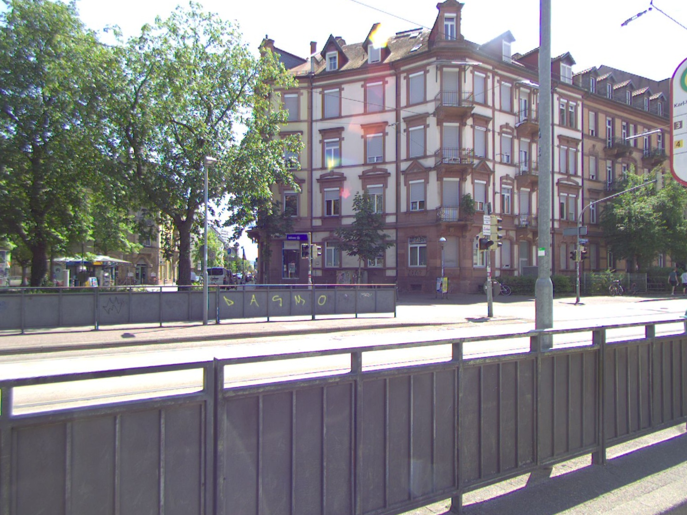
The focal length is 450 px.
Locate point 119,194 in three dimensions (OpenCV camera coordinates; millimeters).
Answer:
(-9838, -2638, 19274)

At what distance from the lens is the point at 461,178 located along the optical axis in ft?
101

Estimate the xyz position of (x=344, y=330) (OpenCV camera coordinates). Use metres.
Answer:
(0.02, 1.72, 11.04)

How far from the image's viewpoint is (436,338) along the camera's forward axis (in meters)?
10.0

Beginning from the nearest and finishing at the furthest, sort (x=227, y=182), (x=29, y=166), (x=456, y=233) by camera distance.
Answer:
(x=29, y=166) → (x=227, y=182) → (x=456, y=233)

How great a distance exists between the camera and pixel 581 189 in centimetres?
3847

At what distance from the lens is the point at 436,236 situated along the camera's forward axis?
27295 millimetres

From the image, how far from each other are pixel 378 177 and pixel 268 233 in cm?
880

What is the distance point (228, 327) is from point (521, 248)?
1161 inches

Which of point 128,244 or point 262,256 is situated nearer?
point 262,256

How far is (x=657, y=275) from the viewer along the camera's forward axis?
35.2 m

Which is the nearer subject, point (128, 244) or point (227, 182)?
point (227, 182)

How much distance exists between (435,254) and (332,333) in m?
21.0

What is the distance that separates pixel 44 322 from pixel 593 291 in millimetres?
31532

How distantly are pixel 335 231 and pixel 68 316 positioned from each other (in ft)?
67.9

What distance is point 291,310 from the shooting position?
12713mm

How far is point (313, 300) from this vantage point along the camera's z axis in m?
13.1

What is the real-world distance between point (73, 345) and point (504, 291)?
26.8 m

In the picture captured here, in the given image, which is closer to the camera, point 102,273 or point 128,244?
point 102,273

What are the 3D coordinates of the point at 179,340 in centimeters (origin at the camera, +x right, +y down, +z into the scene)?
(-343, 166, 917)

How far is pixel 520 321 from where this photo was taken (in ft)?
44.3

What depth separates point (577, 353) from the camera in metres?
8.30

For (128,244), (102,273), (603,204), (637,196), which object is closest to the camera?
(637,196)
